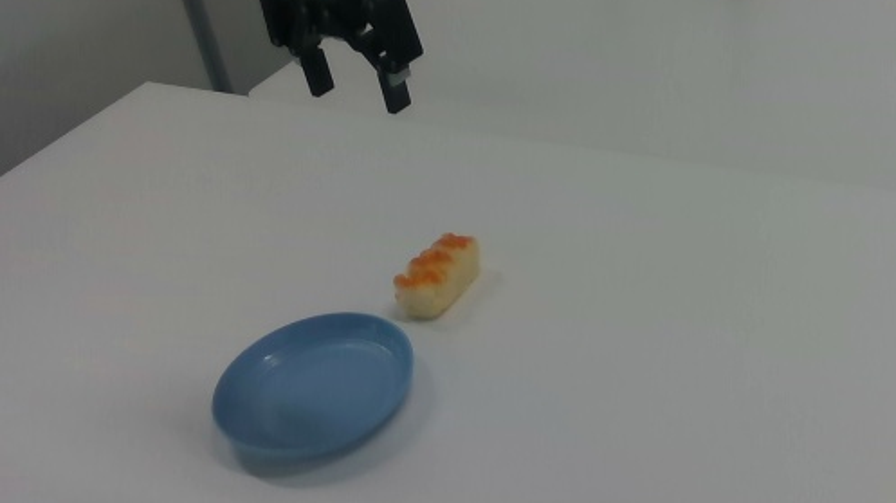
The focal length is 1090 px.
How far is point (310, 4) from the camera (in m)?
0.859
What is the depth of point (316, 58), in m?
0.920
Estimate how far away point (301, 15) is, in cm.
86.3
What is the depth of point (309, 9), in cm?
85.8
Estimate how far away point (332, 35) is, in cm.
86.7
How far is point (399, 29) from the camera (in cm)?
83.2
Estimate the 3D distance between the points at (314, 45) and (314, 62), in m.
0.013
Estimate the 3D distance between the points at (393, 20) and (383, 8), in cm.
1.4
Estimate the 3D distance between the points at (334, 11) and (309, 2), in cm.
3.0
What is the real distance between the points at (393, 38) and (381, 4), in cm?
2.8
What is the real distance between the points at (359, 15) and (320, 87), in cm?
11.1
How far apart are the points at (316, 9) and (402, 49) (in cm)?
8.1
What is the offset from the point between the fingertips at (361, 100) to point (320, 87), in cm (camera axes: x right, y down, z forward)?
-3.9, -1.2, 1.8
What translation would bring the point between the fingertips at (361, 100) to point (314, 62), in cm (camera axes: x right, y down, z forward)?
-4.1, -3.3, 0.8
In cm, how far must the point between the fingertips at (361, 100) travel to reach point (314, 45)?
6.2
